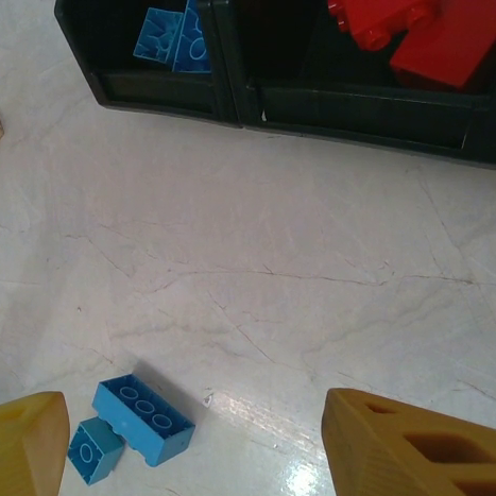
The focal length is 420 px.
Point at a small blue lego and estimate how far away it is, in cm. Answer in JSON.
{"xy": [97, 448], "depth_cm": 29.0}
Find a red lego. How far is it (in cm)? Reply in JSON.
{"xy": [452, 53], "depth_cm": 16.2}
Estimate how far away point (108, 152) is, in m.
0.33
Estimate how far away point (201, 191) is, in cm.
27.5
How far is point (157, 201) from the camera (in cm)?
29.7
